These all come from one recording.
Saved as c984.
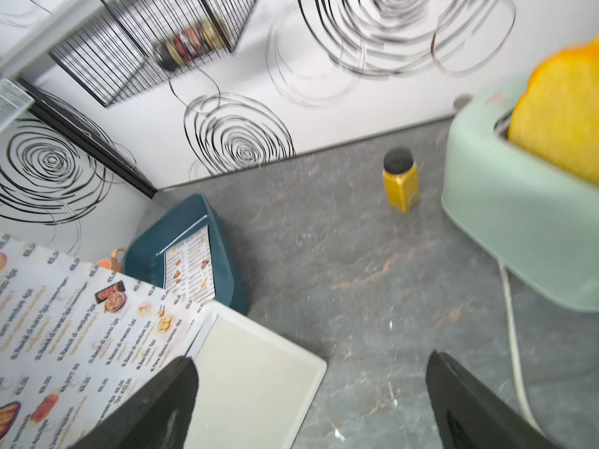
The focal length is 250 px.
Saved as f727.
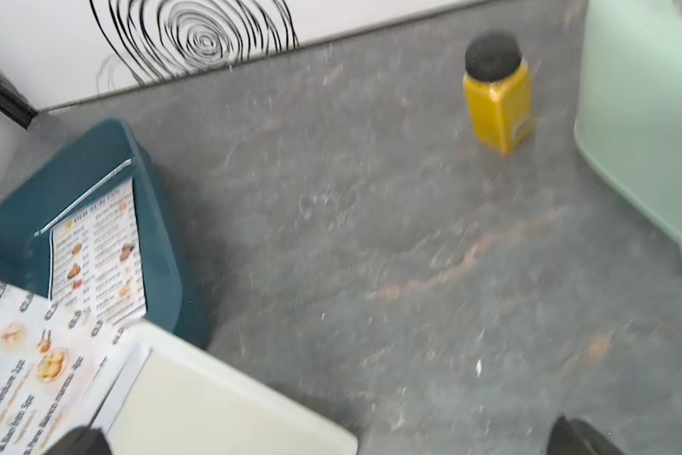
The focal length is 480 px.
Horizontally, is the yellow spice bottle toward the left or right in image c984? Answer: right
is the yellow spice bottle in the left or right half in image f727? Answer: right
